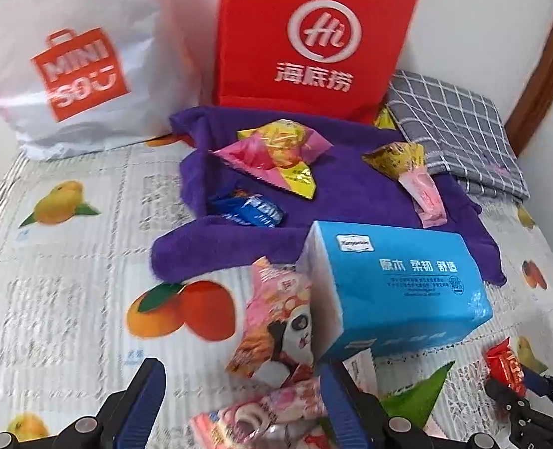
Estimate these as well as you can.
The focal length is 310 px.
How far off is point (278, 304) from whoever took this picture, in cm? 17.3
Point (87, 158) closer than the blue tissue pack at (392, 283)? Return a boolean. False
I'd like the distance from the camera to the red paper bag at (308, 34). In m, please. 0.309
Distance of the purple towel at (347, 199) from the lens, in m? 0.333
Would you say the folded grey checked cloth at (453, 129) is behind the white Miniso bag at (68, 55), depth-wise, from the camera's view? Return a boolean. True
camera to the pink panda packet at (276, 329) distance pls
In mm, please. 162
